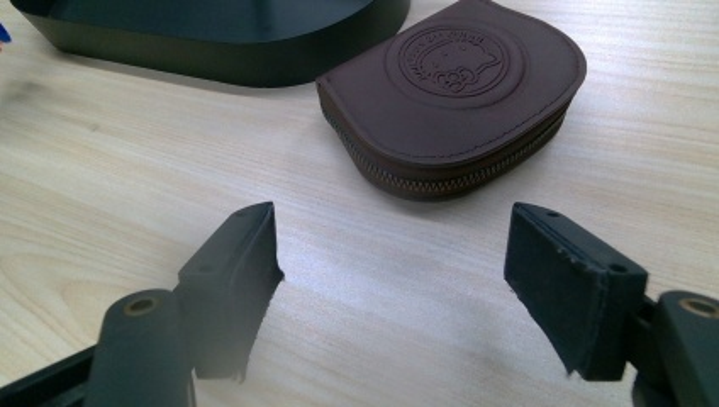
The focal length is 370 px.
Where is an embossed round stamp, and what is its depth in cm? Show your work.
Location: (453, 63)
Edges: (387, 65), (521, 65)
Span in the image = 521 - 387 = 134 px
Actual span ≈ 5.7 cm
Distance = focal length * actual span / span in the image = 370 * 5.7 / 134 = 15.7 cm
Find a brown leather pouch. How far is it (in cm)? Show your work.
Location: (445, 104)
Edges: (351, 157), (569, 39)
Span in the image = sqrt((569 - 351)^2 + (157 - 39)^2) = 248 px
Actual span ≈ 10.8 cm
Distance = focal length * actual span / span in the image = 370 * 10.8 / 248 = 16.1 cm
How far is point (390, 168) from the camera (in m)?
0.143
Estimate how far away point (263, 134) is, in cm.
19.0
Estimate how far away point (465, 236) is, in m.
0.147
